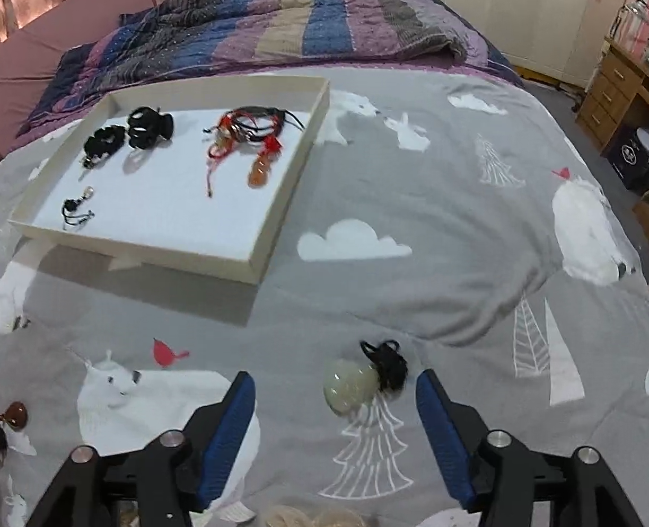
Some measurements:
depth of the small charm at column 76, row 206
Give it in cm. ~27.6 cm
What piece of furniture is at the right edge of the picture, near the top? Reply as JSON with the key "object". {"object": "wooden chest of drawers"}
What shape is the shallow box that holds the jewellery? The box is rectangular.
Checking: how far is the pale green pendant at column 351, row 381 from my camera right now? Give it in cm. ~18.9 cm
What's the distance from my viewpoint to the white tray at column 147, row 254? Give it in cm. ~21.9 cm
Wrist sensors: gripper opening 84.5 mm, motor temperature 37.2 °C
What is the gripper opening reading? 84.5 mm
in the picture how much farther away the striped quilt at column 306, row 21 is than the spot at column 309, row 162
Give it in cm. ~77.0 cm
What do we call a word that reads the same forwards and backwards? It is called a palindrome.
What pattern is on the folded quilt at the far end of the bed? It has stripes in several colours, including blue, purple and yellow.
